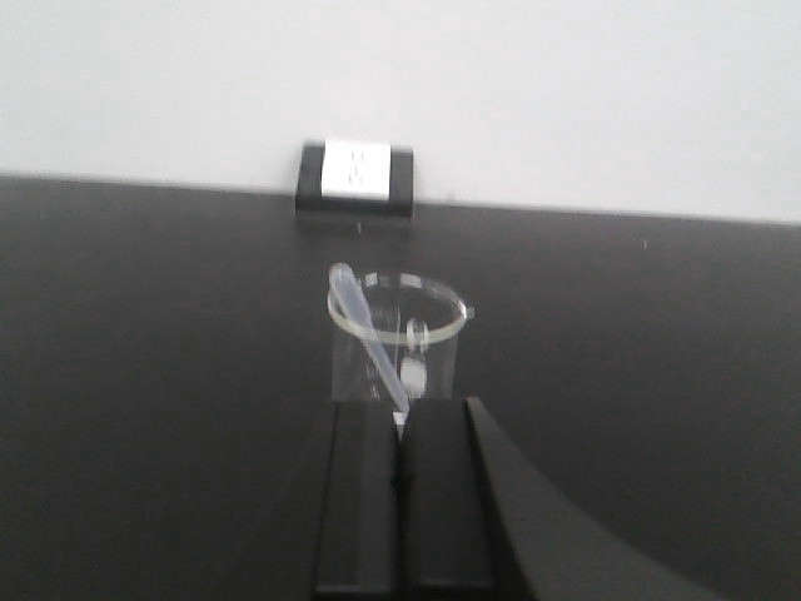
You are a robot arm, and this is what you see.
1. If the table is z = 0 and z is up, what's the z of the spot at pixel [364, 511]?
17.7cm
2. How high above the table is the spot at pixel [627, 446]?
0.0cm
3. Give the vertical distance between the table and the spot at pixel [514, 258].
0.0cm
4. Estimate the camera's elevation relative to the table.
23.9cm
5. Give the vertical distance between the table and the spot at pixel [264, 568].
17.9cm
